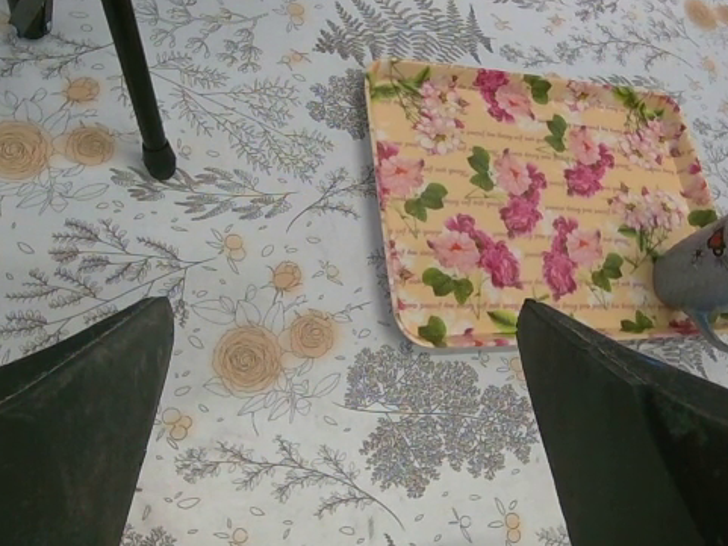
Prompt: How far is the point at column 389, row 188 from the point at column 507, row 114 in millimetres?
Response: 129 mm

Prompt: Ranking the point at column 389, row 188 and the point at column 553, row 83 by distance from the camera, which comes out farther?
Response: the point at column 553, row 83

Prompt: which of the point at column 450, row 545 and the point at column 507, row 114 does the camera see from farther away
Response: the point at column 507, row 114

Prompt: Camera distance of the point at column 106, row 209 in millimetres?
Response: 343 mm

